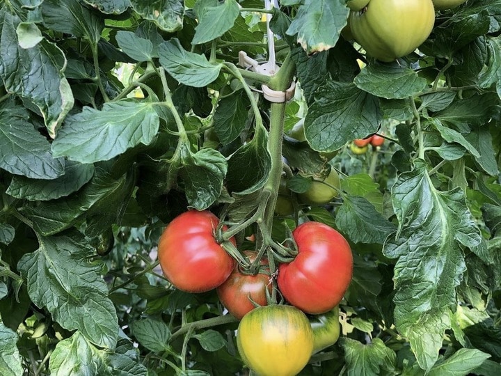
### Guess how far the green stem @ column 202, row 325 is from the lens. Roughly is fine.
Roughly 73 cm.

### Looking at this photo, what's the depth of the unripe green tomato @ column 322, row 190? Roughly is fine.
Roughly 74 cm.

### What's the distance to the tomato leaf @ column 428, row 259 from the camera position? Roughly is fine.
Roughly 58 cm.

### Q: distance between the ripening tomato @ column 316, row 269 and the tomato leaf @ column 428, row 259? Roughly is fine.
Roughly 9 cm.

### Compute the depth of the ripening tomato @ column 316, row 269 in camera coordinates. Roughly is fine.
Roughly 62 cm.

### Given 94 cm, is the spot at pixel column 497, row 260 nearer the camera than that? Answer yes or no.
Yes.

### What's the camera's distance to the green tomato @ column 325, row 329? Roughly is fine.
Roughly 69 cm.

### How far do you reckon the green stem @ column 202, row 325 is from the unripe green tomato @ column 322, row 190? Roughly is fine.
Roughly 18 cm.

